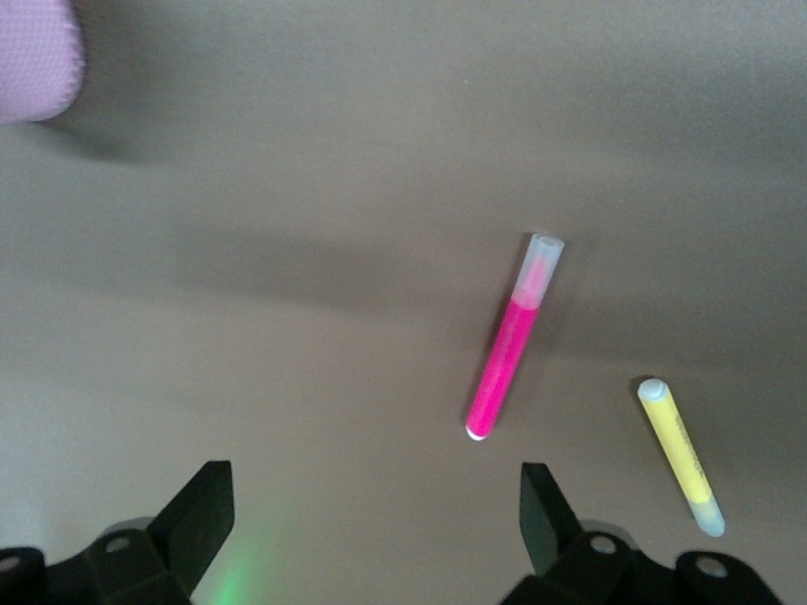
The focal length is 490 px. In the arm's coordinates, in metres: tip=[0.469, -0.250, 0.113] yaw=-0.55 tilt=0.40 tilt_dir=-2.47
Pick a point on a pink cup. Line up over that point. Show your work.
Pink cup: at (35, 56)
Spot straight below the gripper: (419, 320)
Gap right in the image ≈ -0.170 m
Gap up in the image ≈ 0.136 m
Image right, in the arm's axes = (cos(yaw), sin(yaw)) = (cos(-0.55), sin(-0.55)) = (0.853, -0.523)
Image up, in the arm's axes = (-sin(yaw), cos(yaw)) = (0.523, 0.853)
Move = gap right × image right + gap up × image up = -0.170 × (0.853, -0.523) + 0.136 × (0.523, 0.853) = (-0.074, 0.205) m
Target = tip + move = (0.469, -0.250) + (-0.074, 0.205) = (0.395, -0.045) m
Length of the move = √((-0.074)² + 0.205²) = 0.218 m
Lined up already (within 0.02 m)? 0.218 ≥ 0.02, so no
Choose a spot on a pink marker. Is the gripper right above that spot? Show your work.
Pink marker: at (512, 344)
Spot straight below the gripper: (419, 320)
Gap right in the image ≈ 0.051 m
Gap up in the image ≈ -0.007 m
Image right, in the arm's axes = (cos(yaw), sin(yaw)) = (cos(-0.55), sin(-0.55)) = (0.853, -0.523)
Image up, in the arm's axes = (-sin(yaw), cos(yaw)) = (0.523, 0.853)
Move = gap right × image right + gap up × image up = 0.051 × (0.853, -0.523) + (-0.007) × (0.523, 0.853) = (0.040, -0.033) m
Target = tip + move = (0.469, -0.250) + (0.040, -0.033) = (0.509, -0.283) m
Length of the move = √(0.040² + (-0.033)²) = 0.052 m
Lined up (within 0.02 m)? 0.052 ≥ 0.02, so no
